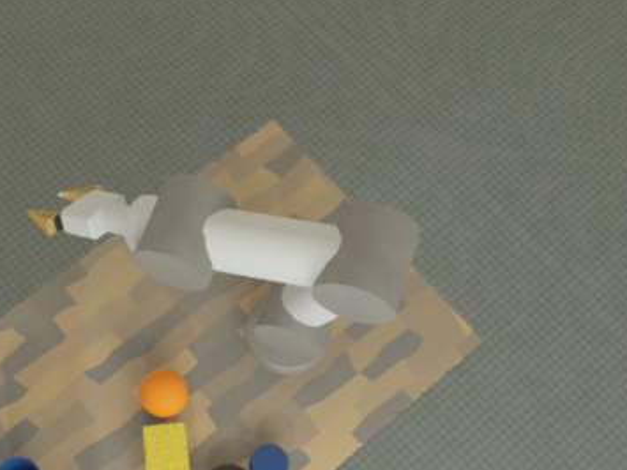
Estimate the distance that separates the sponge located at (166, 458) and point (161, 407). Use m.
0.08 m
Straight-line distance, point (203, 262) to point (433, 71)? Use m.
1.62 m
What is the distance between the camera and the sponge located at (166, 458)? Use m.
1.20 m
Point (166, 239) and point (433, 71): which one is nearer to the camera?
point (166, 239)
